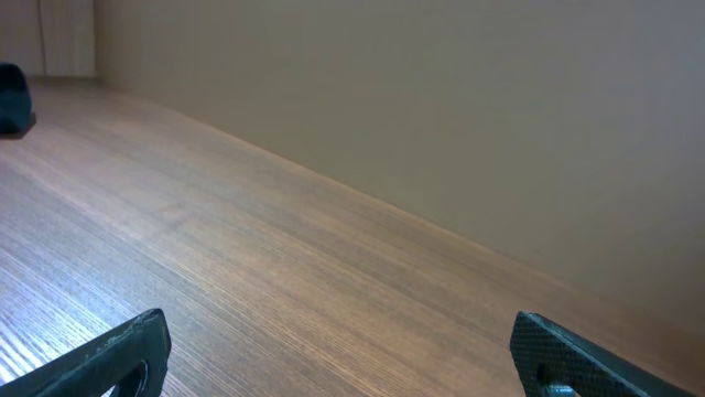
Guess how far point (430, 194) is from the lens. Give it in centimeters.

61.6cm.

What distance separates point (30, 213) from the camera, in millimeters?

386mm.

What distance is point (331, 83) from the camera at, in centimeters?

63.5cm.

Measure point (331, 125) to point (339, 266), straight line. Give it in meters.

0.308m.

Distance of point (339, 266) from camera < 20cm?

No.

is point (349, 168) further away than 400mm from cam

Yes.

